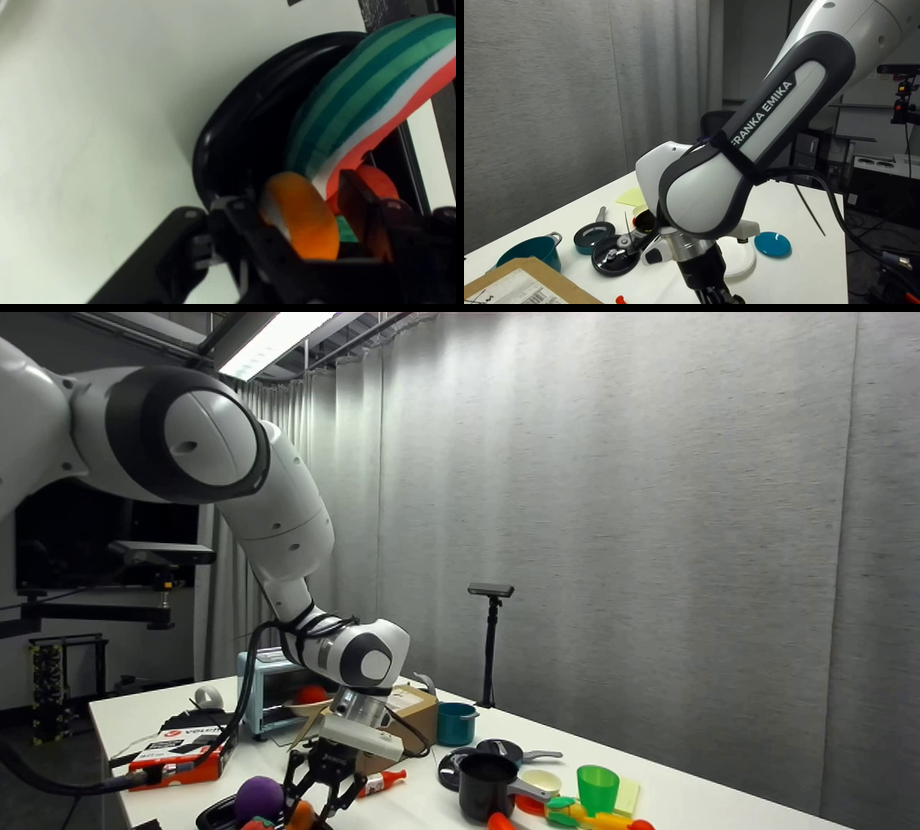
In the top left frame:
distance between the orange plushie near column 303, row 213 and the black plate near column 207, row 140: 6 cm.
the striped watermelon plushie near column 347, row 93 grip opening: 4 cm.
